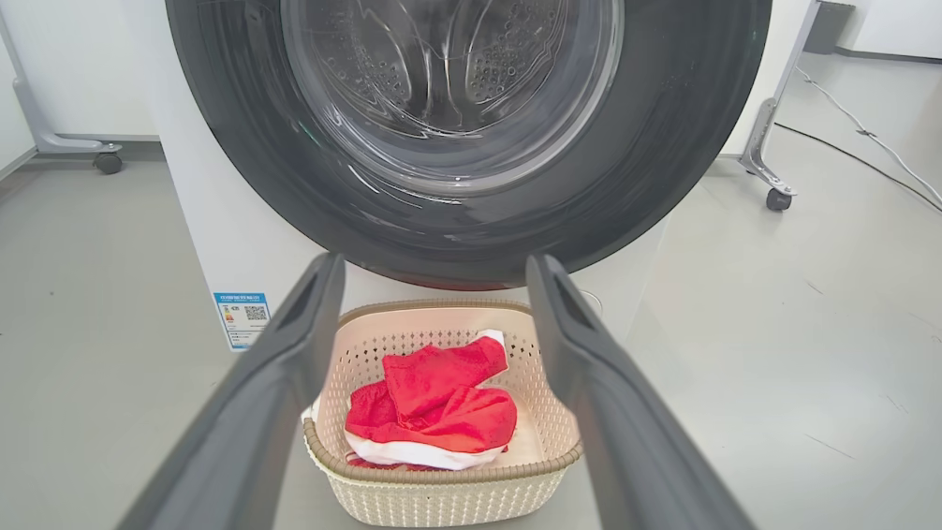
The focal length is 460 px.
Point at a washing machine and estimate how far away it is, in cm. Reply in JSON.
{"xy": [449, 39], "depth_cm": 47.1}
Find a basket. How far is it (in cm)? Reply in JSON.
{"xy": [400, 498], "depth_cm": 41.7}
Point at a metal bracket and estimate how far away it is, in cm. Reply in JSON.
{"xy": [754, 164], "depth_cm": 119.1}
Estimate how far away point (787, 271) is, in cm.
91.8
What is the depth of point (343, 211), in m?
0.489
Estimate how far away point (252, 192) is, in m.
0.509
